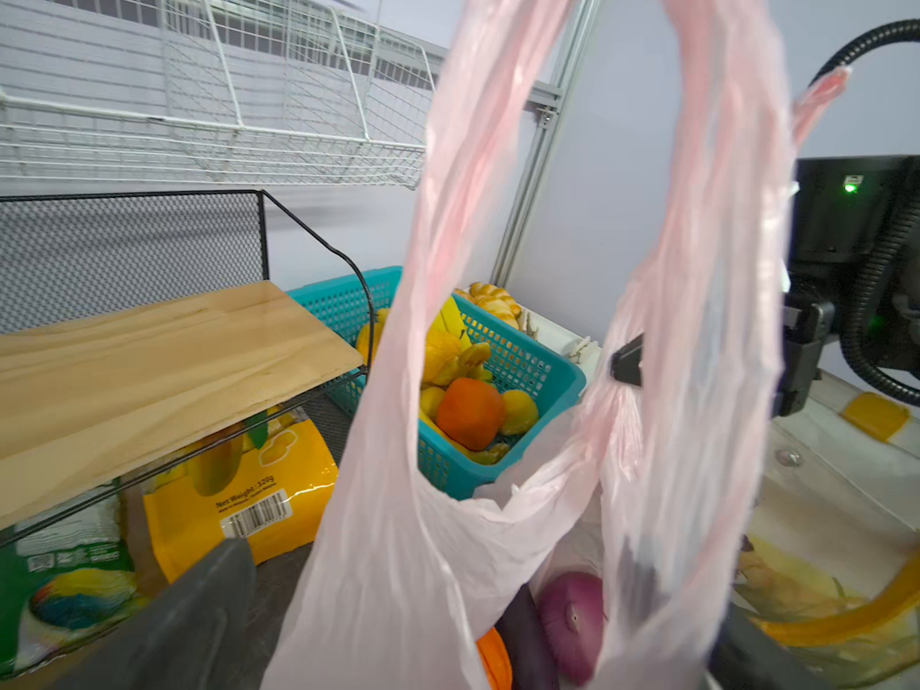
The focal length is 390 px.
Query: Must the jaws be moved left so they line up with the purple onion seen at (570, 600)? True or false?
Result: false
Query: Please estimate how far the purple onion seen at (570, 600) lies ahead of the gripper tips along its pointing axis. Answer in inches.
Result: about 5.4 inches
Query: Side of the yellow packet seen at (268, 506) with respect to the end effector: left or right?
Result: left
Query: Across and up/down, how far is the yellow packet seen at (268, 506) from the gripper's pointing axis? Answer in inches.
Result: left: 4.7 inches, down: 5.9 inches
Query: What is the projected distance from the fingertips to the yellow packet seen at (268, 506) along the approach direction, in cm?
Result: about 15.0 centimetres
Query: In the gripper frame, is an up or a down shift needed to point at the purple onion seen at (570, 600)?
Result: down
